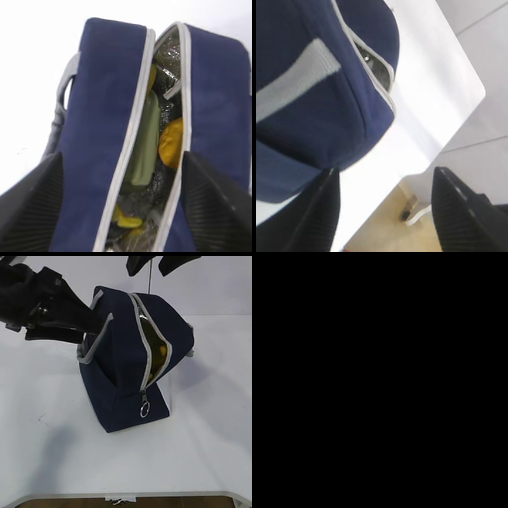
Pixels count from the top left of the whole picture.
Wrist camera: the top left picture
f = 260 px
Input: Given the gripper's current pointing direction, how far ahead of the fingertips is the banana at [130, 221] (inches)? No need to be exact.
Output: ~4 inches.
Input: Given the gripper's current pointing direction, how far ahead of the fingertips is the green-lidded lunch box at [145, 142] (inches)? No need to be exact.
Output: ~7 inches.
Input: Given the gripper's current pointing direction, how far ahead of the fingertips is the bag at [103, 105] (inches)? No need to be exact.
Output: ~3 inches.
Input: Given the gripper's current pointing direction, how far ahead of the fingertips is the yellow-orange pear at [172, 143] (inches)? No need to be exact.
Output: ~7 inches.
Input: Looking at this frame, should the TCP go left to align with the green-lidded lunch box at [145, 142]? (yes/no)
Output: No.
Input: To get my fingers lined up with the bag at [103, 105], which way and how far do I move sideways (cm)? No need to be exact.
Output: Left by 1 centimetre.
